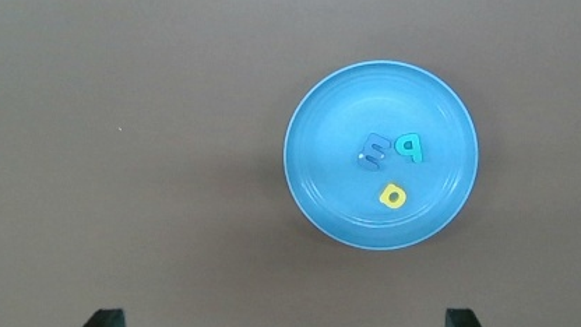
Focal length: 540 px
With the gripper opened to 5.3 inches, will the blue plate at <380, 153> fit between the fingers?
1: Yes 2: No
2
depth of the blue plate at <380, 153>
1: 13 inches 2: 22 inches 3: 8 inches 4: 4 inches
2
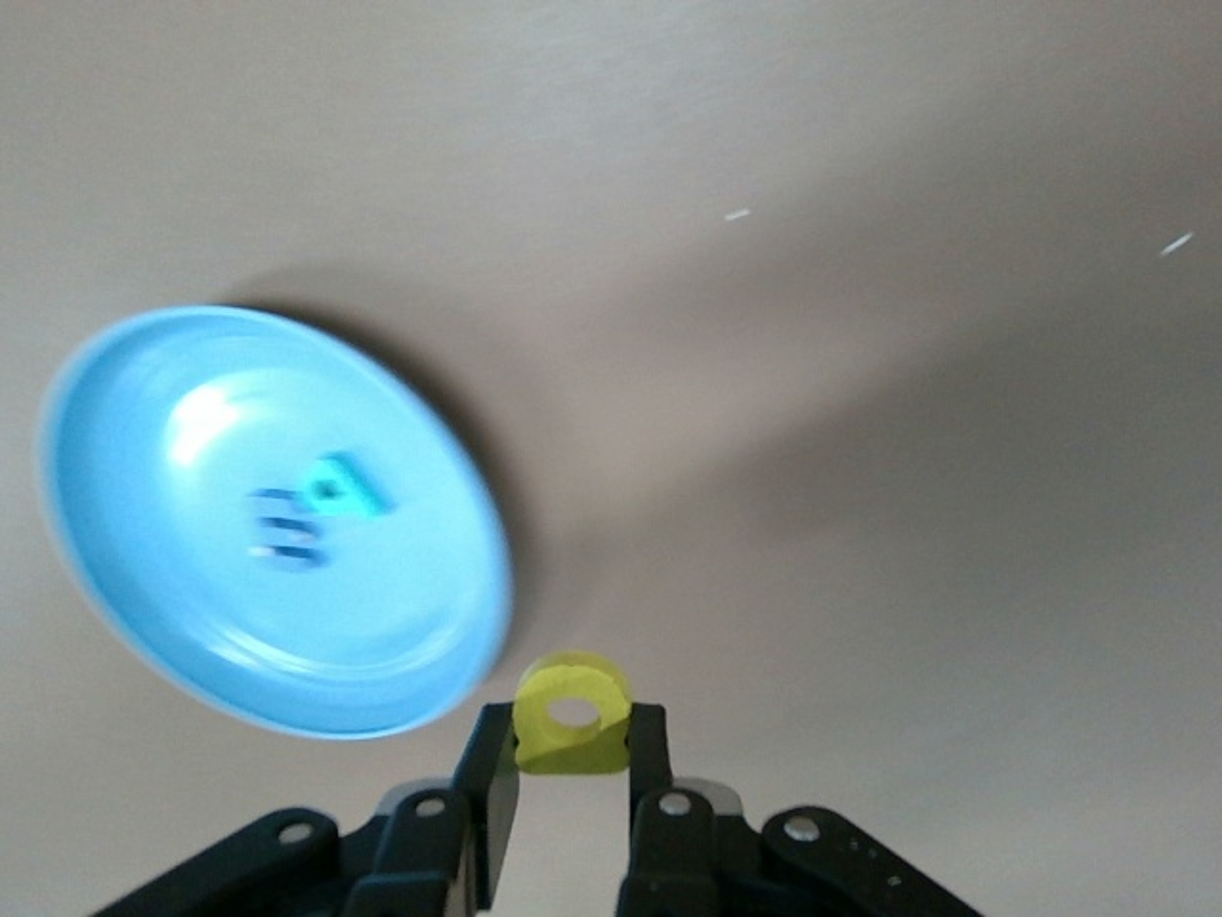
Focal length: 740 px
depth of the blue plate
1: 6 inches 2: 12 inches 3: 23 inches
2
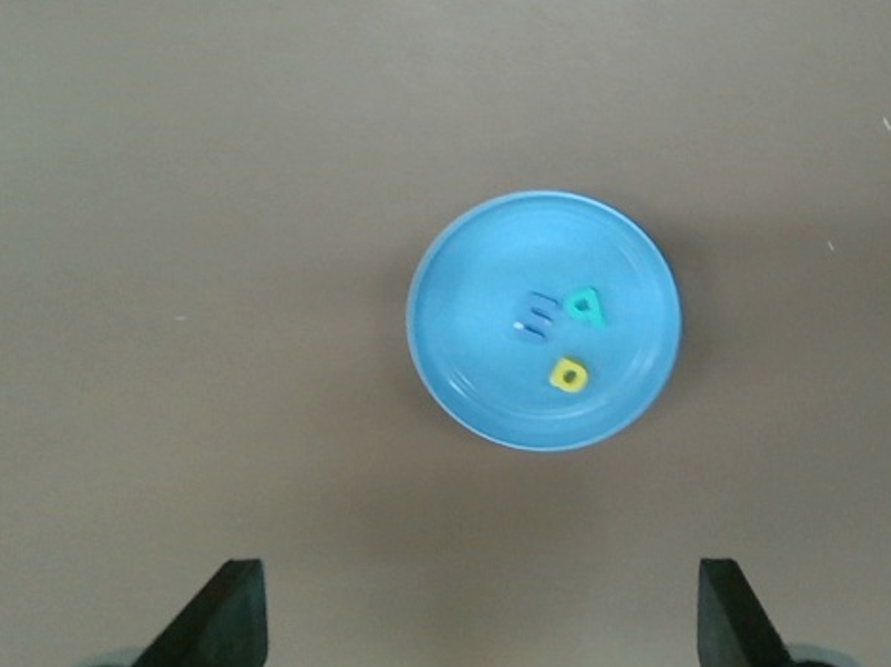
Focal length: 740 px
depth of the blue plate at <545, 307>
1: 62 inches 2: 22 inches 3: 13 inches 4: 36 inches
2
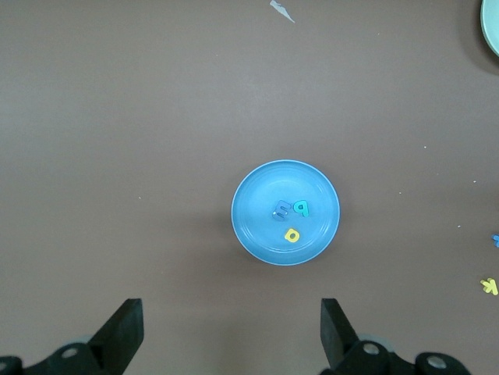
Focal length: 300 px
depth of the blue plate at <284, 202>
1: 35 inches 2: 22 inches
2
